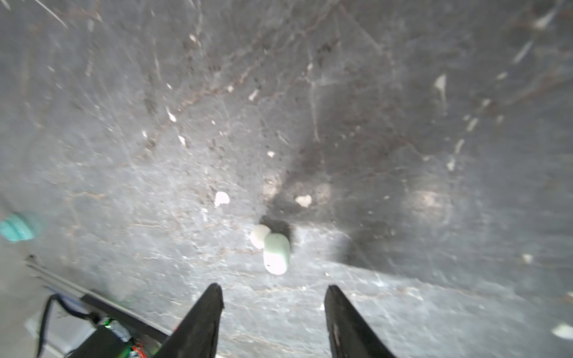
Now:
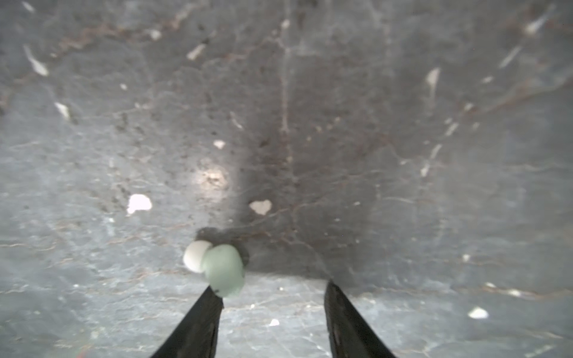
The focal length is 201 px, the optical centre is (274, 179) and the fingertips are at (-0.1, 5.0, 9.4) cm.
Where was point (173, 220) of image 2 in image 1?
[243, 211]
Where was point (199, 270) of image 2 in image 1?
[260, 251]
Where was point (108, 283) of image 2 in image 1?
[203, 257]
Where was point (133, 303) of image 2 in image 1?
[218, 275]
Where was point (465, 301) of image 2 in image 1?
[541, 313]
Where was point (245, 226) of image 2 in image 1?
[293, 216]
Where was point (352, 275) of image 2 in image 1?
[393, 267]
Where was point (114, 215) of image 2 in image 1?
[207, 206]
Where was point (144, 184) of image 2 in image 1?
[225, 185]
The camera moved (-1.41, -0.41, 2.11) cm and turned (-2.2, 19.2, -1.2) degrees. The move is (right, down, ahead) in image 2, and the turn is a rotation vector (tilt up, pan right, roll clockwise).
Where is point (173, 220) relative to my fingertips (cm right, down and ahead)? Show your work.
Match in image 1: (243, 211)
Lens distortion: small
With the camera's turn undone = (243, 211) rotated by (2.2, -19.2, 1.2) degrees = (167, 205)
Disparity in y = 205 − 220 = -15 px
Pixels from centre = 205 − 179 = 26 px
Depth = (focal length × move down − pixels from centre × move ahead) / disparity = (201 × (-0.41) − 26 × 2.11) / (-15) = (-82.41 − 54.86) / (-15) = -137.27 / (-15) = 9.2 cm
Right of the camera ≈ -4.6 cm
Down from the camera ≈ 1.7 cm
From the fingertips = (right, down, depth) − fingertips = (-4.6, 1.7, 9.2) − (-0.1, 5.0, 9.4) = (-4.5, -3.3, -0.2) cm
If I closed now, would that point be between the fingertips? no
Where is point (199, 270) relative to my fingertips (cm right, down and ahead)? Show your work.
Match in image 1: (260, 251)
Lens distortion: small
With the camera's turn undone = (260, 251) rotated by (2.2, -19.2, 1.2) degrees = (187, 247)
Disparity in y = 247 − 270 = -23 px
Pixels from centre = 247 − 179 = 68 px
Depth = (focal length × move down − pixels from centre × move ahead) / disparity = (201 × (-0.41) − 68 × 2.11) / (-23) = (-82.41 − 143.48) / (-23) = -225.89 / (-23) = 9.8 cm
Right of the camera ≈ -3.7 cm
Down from the camera ≈ 4.1 cm
From the fingertips = (right, down, depth) − fingertips = (-3.7, 4.1, 9.8) − (-0.1, 5.0, 9.4) = (-3.6, -0.9, 0.4) cm
If I closed now, would that point be between the fingertips? maybe
